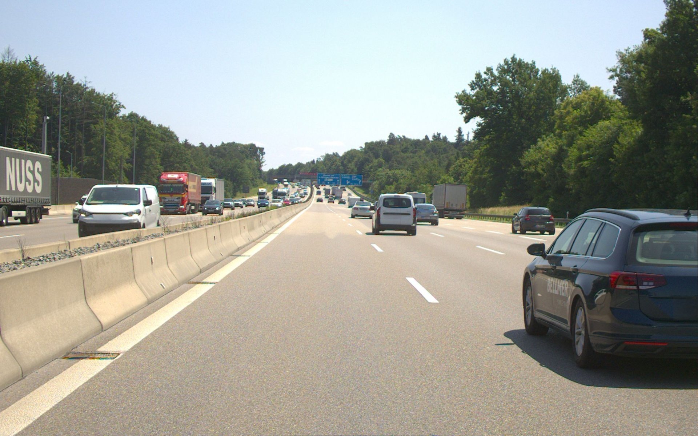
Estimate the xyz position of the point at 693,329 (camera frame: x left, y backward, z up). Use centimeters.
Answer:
(-249, -894, -83)

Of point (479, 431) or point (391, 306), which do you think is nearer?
point (479, 431)

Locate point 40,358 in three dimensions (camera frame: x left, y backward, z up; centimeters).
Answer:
(259, -1052, -122)

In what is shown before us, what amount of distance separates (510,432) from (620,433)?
28.8 inches

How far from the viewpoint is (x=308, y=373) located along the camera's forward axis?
10909mm

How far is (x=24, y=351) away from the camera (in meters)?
10.4

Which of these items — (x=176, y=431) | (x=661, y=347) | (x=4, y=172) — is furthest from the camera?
(x=4, y=172)

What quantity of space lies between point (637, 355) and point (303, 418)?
8.80 ft

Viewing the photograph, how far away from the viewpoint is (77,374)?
420 inches

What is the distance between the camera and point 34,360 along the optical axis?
1054 centimetres

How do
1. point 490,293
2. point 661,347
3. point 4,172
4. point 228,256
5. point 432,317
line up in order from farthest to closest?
point 4,172 > point 228,256 > point 490,293 > point 432,317 > point 661,347

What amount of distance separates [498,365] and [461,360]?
48 centimetres

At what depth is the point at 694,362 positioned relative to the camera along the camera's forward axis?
8.86m

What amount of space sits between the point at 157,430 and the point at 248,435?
0.63 m

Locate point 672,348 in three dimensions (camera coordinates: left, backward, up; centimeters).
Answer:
(-236, -903, -98)

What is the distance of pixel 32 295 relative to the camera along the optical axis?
11020mm

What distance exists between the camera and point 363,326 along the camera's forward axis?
15.0 meters

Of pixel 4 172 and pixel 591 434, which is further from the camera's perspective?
pixel 4 172

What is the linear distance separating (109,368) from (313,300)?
25.7ft

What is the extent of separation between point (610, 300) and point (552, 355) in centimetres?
218

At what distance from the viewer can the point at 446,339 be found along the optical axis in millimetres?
13829

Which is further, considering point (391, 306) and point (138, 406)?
point (391, 306)

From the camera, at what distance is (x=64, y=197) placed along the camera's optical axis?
7515cm
